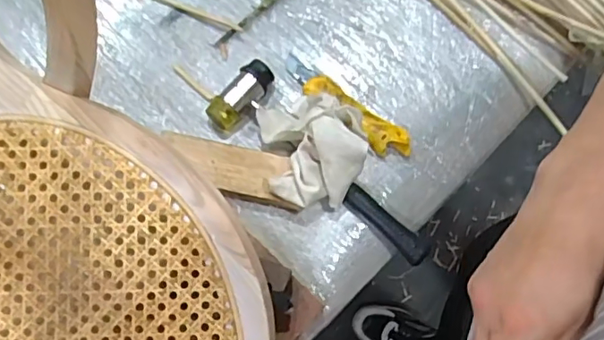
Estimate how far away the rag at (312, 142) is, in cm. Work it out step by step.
Endpoints: (305, 95), (305, 209)
Physical size ≈ 11.7 cm
Size in the image = 209 − 95 = 114 px
Focal length ≈ 550 px
Distance = focal length × physical size / size in the image = 550 × 11.7 / 114 = 56.4 cm
